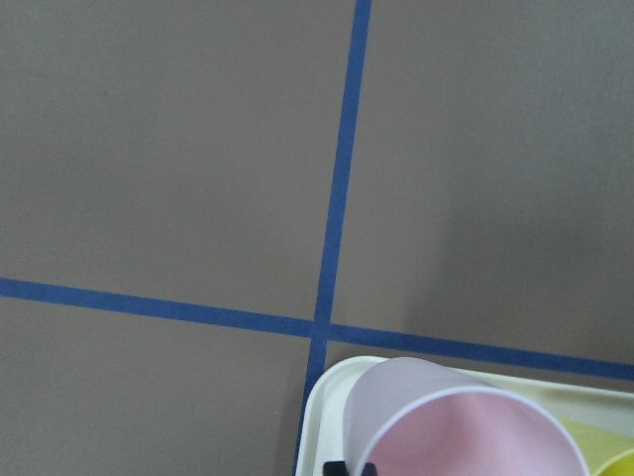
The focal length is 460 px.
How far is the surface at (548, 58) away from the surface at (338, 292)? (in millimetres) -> About 206 mm
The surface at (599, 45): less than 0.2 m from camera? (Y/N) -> N
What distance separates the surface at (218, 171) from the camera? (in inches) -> About 10.8 in
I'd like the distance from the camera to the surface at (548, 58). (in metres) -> About 0.300 m
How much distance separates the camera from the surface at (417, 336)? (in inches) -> About 10.9 in
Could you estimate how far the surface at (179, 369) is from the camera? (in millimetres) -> About 263 mm
